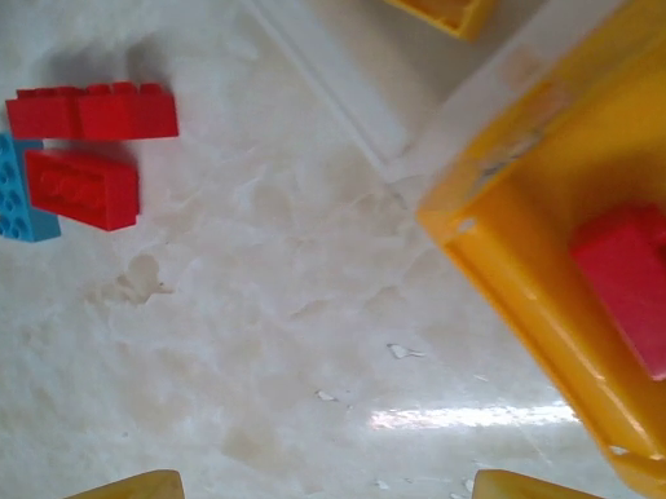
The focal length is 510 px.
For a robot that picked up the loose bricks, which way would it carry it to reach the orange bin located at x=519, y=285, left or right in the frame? Right
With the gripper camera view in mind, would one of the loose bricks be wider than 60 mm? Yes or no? No
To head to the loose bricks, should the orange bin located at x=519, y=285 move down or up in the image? Up
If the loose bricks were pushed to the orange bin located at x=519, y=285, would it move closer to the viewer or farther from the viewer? Closer
